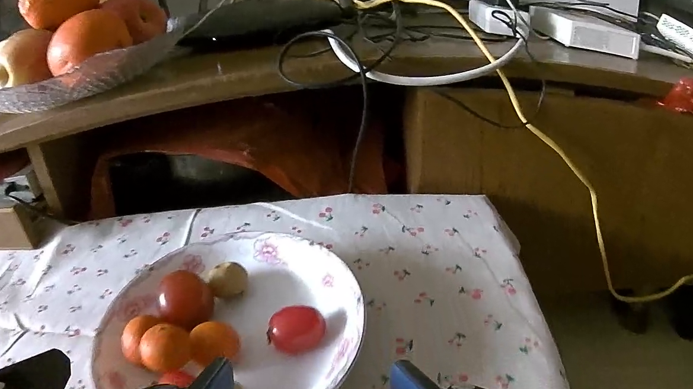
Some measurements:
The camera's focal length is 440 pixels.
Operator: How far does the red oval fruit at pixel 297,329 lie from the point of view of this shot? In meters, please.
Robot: 0.265
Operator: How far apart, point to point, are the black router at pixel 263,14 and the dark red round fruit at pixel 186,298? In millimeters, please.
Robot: 365
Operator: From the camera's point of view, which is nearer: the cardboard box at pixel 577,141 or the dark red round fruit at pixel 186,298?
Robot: dark red round fruit
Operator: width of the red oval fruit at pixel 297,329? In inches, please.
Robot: 1.4
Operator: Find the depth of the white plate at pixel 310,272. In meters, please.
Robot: 0.315
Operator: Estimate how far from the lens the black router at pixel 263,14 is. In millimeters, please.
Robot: 464
